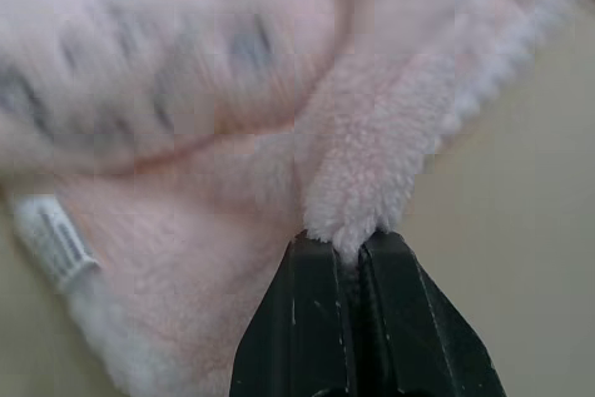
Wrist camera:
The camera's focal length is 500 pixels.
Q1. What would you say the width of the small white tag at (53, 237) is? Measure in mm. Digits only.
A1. 12

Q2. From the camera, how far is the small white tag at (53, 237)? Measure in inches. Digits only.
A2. 4.3

